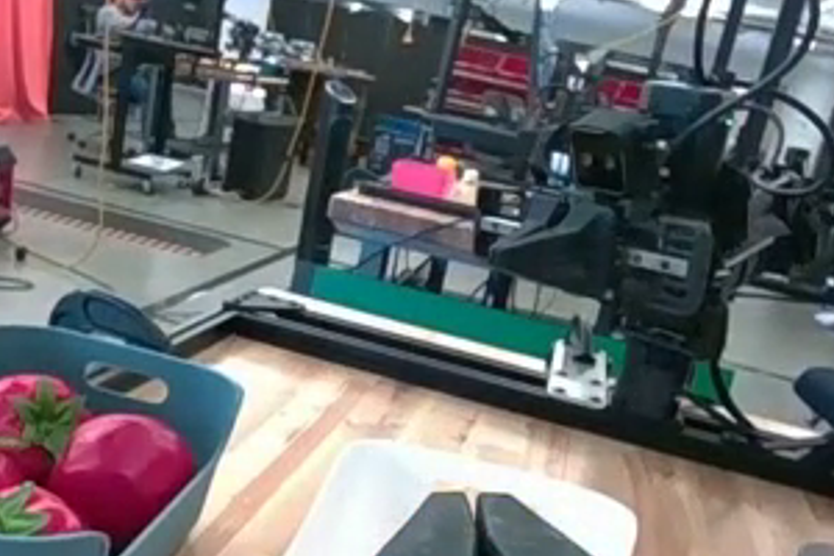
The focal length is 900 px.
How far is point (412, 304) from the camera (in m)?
1.782
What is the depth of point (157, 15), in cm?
472.0
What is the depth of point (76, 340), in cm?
48.7
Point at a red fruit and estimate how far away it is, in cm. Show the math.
Position in the image: (123, 471)
Edge pixels: (83, 426), (160, 510)
Size in pixels = sqrt((160 - 83)^2 + (510 - 426)^2) = 114 px
Physical size ≈ 5.6 cm
Distance = focal length * physical size / size in pixels = 900 * 5.6 / 114 = 44.2 cm
